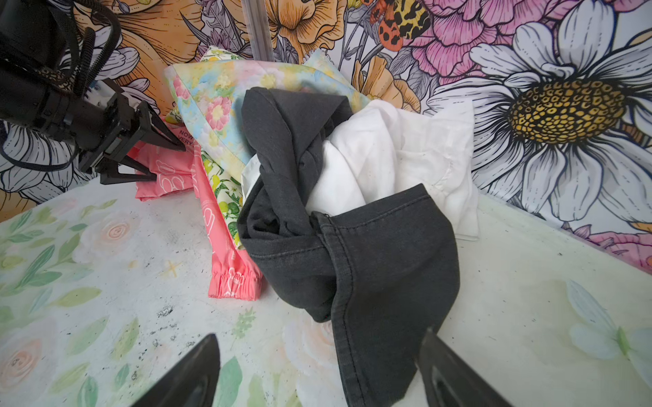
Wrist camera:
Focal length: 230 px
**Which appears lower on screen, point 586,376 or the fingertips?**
point 586,376

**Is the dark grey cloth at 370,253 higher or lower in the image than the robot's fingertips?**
higher

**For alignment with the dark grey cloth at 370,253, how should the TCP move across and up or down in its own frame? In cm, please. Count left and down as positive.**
(-5.0, 4.2)

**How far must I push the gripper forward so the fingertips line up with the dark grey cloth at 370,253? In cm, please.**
11.5

